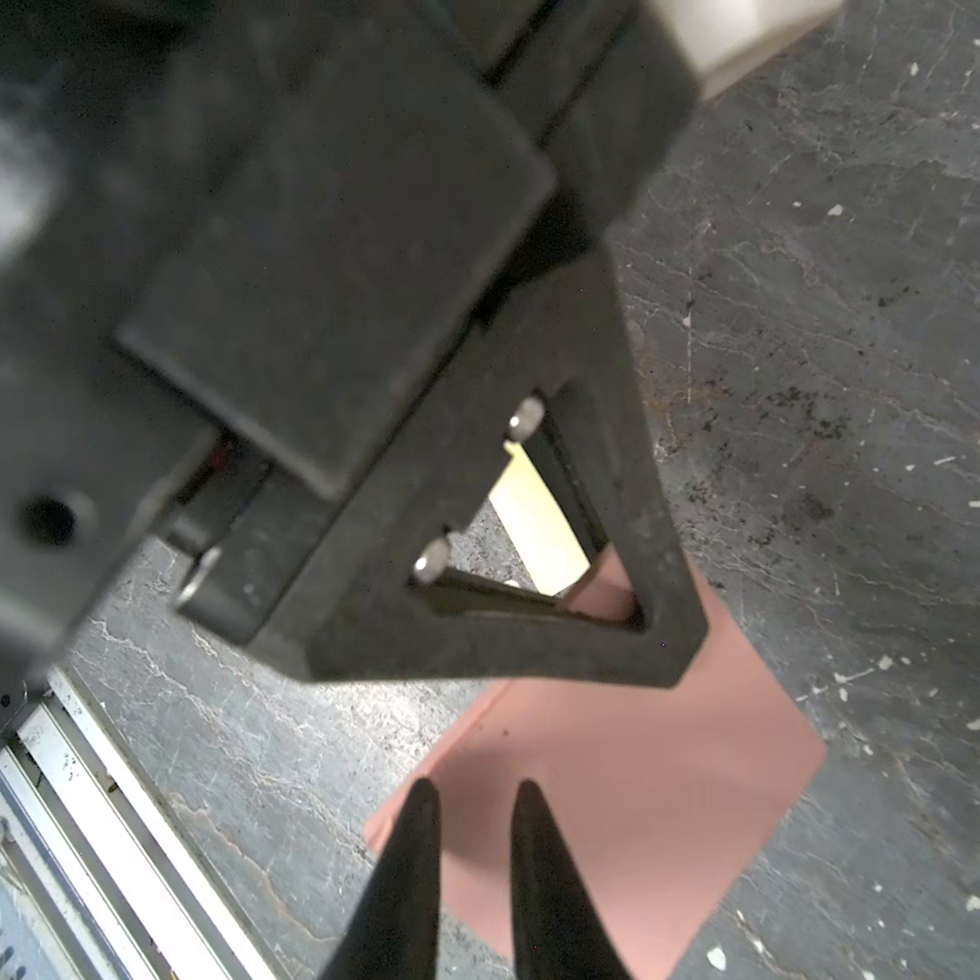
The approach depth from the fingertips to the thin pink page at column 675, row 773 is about 1.4 centimetres.
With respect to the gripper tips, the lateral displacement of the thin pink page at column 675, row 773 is 3.9 centimetres right.
